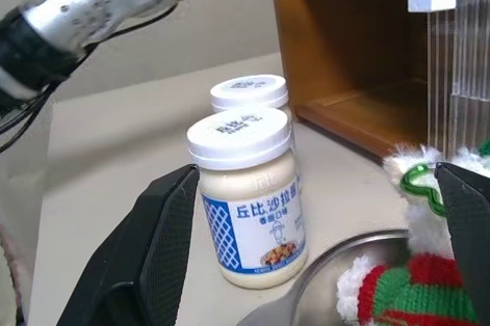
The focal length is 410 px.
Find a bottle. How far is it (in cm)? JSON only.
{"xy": [242, 155], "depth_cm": 21.4}
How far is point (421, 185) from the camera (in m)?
0.165
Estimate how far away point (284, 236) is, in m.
0.238
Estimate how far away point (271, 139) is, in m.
0.218
